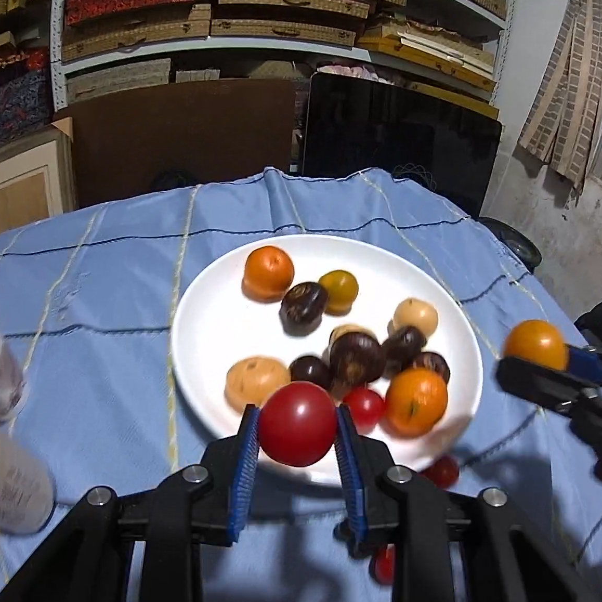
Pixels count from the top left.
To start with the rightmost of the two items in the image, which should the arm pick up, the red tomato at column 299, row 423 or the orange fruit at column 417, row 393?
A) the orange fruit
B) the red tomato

A

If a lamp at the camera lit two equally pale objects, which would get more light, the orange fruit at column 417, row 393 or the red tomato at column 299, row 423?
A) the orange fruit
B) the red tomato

B

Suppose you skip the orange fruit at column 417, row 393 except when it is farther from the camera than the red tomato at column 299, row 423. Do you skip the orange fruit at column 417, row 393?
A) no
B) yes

A

